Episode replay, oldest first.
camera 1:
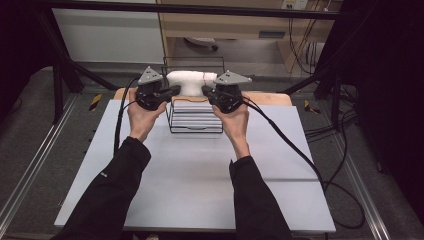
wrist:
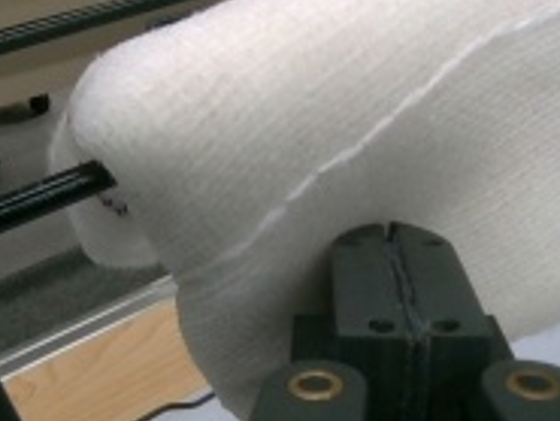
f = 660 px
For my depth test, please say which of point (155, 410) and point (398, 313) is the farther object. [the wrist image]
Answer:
point (155, 410)
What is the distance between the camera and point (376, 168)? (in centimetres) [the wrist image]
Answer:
around 10.1 cm
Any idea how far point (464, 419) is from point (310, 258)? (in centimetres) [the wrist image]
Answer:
around 3.1 cm
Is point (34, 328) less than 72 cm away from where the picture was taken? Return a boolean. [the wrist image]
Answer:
false
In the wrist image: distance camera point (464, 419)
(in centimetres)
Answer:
around 6.3 cm
